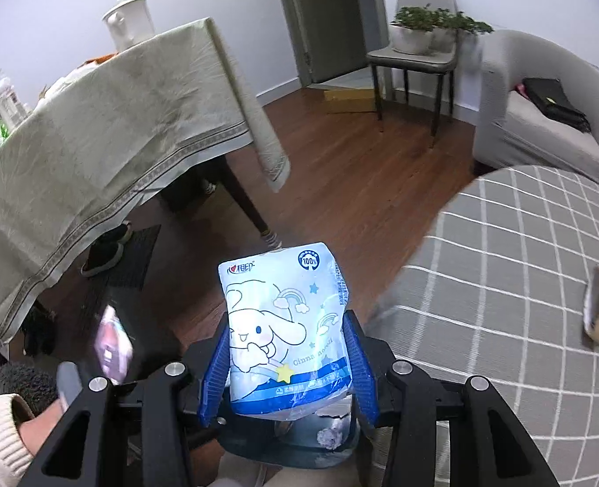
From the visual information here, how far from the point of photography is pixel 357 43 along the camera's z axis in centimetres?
211.0

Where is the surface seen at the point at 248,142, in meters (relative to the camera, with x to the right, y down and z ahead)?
(-0.104, -0.206, 0.518)

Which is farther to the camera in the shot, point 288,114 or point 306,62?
point 306,62

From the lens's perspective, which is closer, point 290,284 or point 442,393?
point 442,393

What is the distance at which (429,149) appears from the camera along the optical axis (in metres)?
1.143

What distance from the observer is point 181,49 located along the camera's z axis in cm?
35.6

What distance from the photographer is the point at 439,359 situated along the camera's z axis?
5.30 inches

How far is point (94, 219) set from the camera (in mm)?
399

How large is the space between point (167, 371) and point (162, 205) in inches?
54.32

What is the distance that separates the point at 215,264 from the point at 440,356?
2.846ft

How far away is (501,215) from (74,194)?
1.994 ft

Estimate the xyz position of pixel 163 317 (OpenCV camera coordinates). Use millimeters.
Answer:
(-455, 250, 806)

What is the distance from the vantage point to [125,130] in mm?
370

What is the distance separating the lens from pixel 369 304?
72.1 cm

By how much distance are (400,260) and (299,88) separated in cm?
188.5

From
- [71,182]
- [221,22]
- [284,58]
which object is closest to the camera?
[71,182]

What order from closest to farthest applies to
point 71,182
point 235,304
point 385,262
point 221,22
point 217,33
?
point 235,304 → point 71,182 → point 217,33 → point 385,262 → point 221,22

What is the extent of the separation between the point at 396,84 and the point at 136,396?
190.3 cm

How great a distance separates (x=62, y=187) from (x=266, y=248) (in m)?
0.676

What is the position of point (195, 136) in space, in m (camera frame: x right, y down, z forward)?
(-0.200, -0.209, 0.468)

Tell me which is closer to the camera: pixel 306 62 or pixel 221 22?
pixel 221 22

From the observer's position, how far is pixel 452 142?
1159mm

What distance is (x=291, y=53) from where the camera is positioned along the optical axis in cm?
182.2
